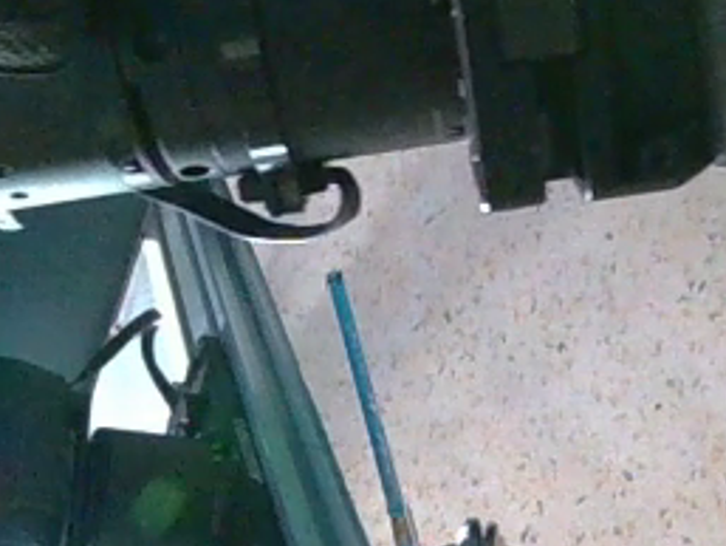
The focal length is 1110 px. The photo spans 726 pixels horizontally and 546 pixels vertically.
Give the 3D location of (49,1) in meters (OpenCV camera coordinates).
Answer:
(-0.046, -0.040, 0.165)

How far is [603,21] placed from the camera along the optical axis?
16.3 centimetres

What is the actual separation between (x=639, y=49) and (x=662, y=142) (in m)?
0.01

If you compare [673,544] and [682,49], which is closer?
[682,49]

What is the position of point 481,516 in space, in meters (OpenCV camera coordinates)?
(0.037, 0.074, 0.340)

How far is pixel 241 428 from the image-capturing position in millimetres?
531

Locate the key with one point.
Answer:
(379, 442)

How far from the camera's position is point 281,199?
207 millimetres

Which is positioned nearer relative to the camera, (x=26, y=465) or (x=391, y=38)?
(x=391, y=38)

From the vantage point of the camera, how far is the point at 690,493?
0.848 ft

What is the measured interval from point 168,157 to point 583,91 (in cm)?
7.5

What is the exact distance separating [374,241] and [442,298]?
0.218ft

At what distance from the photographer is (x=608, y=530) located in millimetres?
283

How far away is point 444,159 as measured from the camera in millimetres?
401

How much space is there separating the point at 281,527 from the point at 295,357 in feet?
0.24

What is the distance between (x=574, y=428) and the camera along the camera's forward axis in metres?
0.30

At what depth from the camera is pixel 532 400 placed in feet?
1.06
